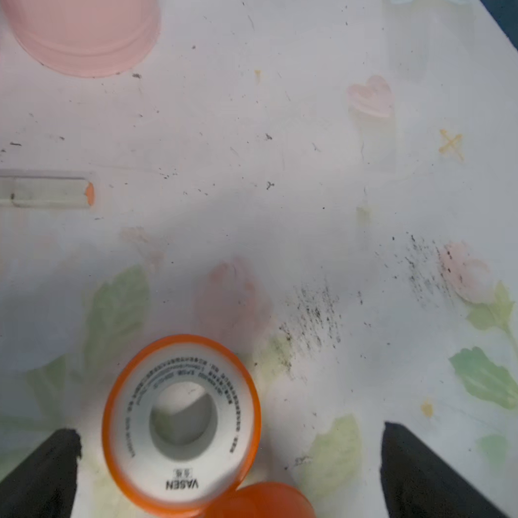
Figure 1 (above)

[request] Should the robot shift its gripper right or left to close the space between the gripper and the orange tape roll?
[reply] Left
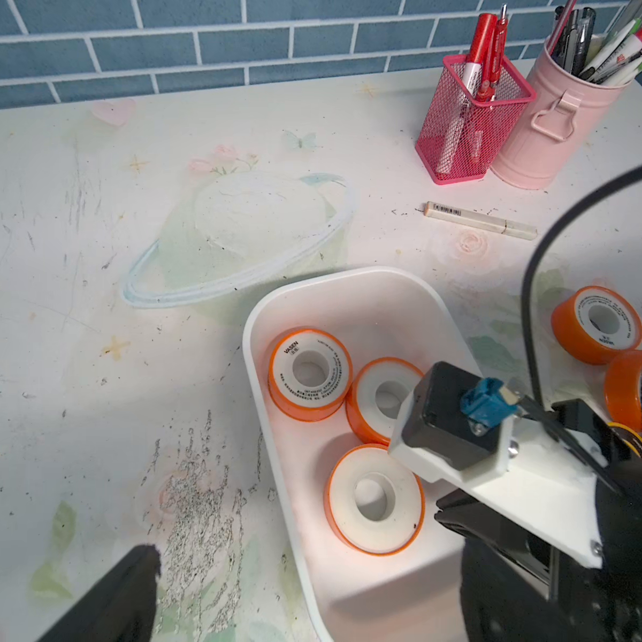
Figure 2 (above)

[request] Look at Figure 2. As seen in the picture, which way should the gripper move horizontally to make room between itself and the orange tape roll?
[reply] Left
